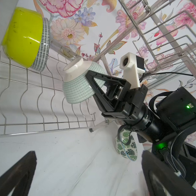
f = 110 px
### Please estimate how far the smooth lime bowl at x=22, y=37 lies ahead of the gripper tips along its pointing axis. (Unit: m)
0.159 m.

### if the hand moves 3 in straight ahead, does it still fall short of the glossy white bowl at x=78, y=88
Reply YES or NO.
YES.

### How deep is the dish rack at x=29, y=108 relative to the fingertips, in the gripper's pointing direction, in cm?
17.5 cm.

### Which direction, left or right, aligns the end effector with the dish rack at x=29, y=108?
Left.

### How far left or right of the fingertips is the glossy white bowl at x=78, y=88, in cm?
1.9 cm to the left.

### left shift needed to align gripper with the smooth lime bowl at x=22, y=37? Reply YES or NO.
YES.

